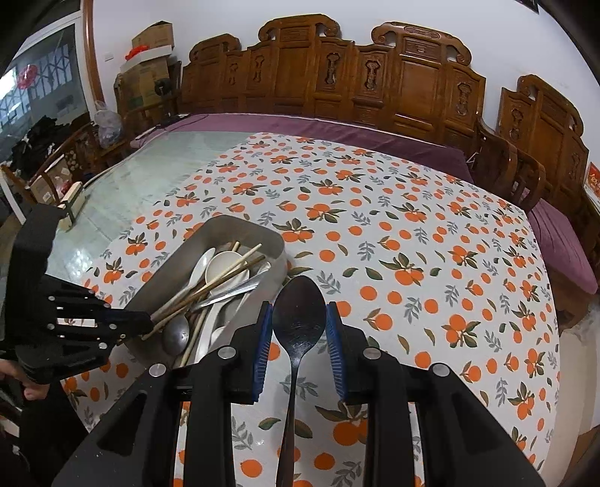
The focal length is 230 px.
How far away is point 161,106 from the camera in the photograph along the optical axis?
4.368 feet

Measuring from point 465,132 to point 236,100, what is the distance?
1404mm

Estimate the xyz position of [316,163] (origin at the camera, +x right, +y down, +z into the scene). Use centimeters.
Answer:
(4.1, -20.3, 50.0)

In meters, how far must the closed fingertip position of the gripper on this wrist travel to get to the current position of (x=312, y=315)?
0.016

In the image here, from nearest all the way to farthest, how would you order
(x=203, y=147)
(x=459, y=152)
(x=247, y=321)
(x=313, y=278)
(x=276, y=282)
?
1. (x=247, y=321)
2. (x=276, y=282)
3. (x=313, y=278)
4. (x=203, y=147)
5. (x=459, y=152)

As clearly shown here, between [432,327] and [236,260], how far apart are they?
25.6 cm

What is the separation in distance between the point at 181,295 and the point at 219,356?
22.5 centimetres

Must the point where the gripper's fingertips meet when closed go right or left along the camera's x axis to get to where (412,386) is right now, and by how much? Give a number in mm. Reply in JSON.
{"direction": "right", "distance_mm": 39}

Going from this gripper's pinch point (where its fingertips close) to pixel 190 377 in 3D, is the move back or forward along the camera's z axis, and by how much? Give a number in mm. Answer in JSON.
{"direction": "back", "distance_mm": 61}

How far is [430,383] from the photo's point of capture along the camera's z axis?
0.199 feet

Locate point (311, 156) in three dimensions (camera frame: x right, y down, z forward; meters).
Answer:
(0.031, -0.232, 0.525)

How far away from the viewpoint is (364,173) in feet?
1.540

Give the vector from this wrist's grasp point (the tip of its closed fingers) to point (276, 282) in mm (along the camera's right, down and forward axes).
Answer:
(-27, -2, 137)

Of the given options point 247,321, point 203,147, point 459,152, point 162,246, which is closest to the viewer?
point 247,321

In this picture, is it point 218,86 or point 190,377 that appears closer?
point 190,377

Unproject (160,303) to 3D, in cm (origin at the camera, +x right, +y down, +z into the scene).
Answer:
(-17.7, 6.5, 25.4)

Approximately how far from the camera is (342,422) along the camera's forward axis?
17.7 centimetres

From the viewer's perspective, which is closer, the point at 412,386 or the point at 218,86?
the point at 412,386

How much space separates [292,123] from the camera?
104.3 centimetres

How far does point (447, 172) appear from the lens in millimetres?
722

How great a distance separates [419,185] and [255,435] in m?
0.524

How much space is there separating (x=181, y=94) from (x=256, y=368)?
84.97 inches

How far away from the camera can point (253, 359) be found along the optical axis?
7.9 cm

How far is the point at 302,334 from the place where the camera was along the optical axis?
0.114 meters

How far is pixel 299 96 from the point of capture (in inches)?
43.50

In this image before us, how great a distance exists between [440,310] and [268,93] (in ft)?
4.757

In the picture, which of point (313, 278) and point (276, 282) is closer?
point (276, 282)
